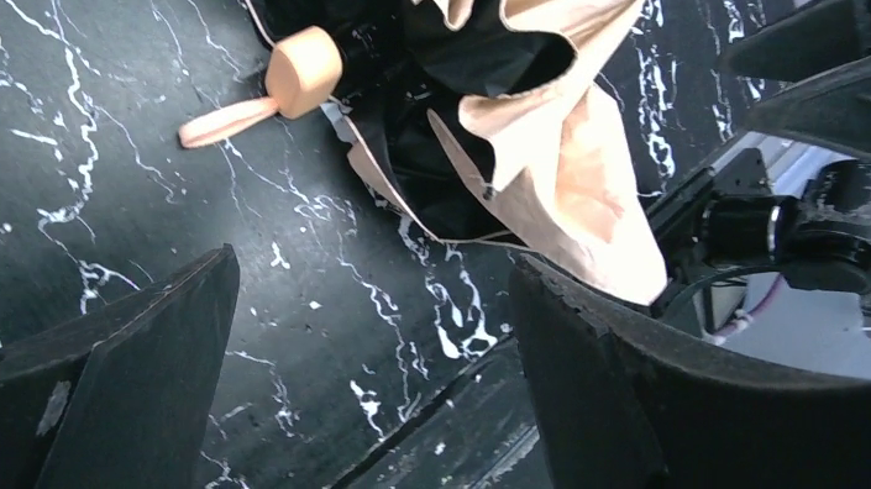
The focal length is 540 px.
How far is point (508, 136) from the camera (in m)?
0.226
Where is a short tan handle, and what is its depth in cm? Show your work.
Position in the image: (218, 125)
Opposite edges: (179, 140), (277, 103)
Span in pixels = √((277 − 179)² + (140 − 103)²) = 105 px
Real span ≈ 5.2 cm
Depth = focal length × real span / span in pixels = 540 × 5.2 / 105 = 26.7 cm
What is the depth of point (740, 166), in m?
0.494
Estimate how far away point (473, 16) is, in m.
0.207
